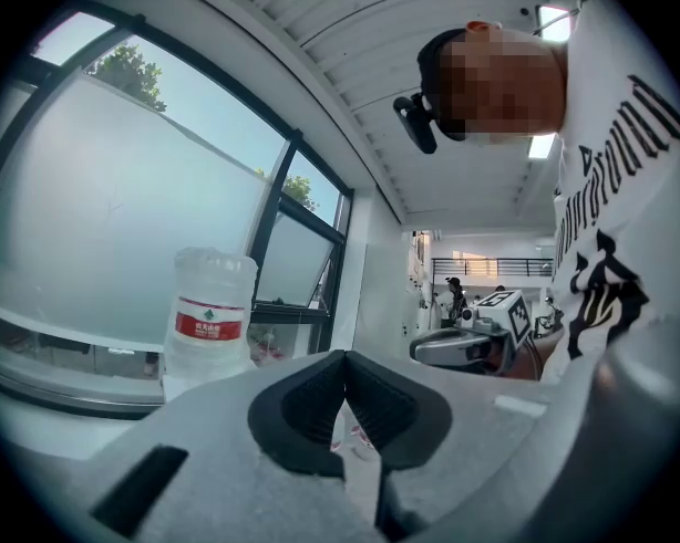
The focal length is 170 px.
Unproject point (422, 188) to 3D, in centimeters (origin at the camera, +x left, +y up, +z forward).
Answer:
(-113.4, 114.9, 202.4)

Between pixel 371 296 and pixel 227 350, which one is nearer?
pixel 227 350

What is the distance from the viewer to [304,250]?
59.97 inches

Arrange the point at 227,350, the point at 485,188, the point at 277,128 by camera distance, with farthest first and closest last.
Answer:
the point at 485,188 > the point at 277,128 > the point at 227,350

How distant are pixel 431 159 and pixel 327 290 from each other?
188.0 cm

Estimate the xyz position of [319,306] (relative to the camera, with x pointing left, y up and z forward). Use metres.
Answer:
(0.216, -0.374, 1.733)

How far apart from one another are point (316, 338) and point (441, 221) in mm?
2492

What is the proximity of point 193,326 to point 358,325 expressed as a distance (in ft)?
4.342

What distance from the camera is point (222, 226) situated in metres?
0.894

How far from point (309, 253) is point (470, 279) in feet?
21.503

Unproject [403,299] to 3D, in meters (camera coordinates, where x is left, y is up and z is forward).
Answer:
(-0.531, -0.233, 1.335)

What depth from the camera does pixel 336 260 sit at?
1774 mm

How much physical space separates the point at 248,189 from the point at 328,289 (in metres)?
1.164

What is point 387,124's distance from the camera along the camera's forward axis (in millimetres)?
1268

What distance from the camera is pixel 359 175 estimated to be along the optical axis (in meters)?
1.756

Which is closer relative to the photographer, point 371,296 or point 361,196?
point 371,296

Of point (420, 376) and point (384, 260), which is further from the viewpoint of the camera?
point (384, 260)

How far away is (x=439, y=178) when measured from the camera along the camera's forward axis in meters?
1.769

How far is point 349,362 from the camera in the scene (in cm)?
10.2

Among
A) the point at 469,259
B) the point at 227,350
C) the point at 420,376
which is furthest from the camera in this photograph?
the point at 469,259

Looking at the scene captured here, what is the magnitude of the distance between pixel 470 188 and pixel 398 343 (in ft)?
7.068

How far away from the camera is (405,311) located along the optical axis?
137.0 centimetres

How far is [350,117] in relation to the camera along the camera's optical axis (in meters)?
1.182
